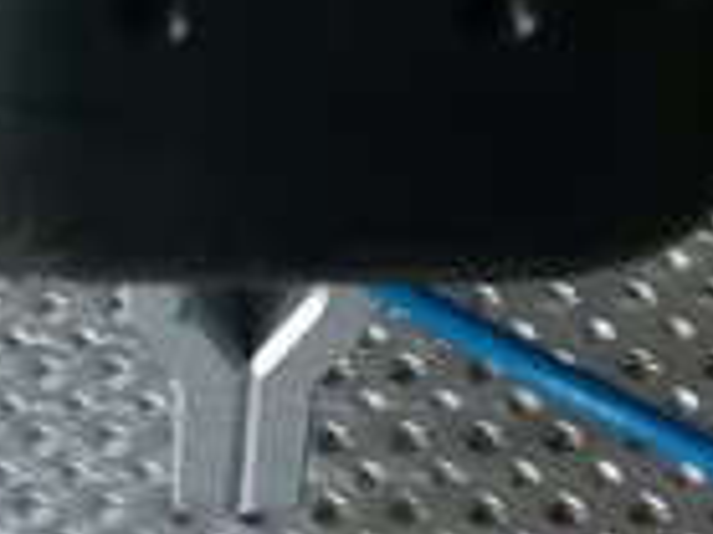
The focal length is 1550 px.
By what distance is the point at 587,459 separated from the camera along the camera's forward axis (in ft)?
1.37

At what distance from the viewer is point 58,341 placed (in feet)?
1.41

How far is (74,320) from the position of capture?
43.1 centimetres

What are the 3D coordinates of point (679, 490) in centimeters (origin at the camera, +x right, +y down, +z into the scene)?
(8.2, 5.8, 41.4)

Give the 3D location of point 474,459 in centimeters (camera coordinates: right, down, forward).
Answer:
(3.1, 5.1, 41.8)

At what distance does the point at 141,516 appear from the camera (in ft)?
1.35

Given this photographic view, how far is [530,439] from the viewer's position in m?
0.42

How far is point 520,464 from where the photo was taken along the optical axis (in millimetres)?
418

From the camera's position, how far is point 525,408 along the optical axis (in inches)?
16.82

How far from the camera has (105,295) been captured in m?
0.43

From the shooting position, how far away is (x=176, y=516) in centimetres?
41.4
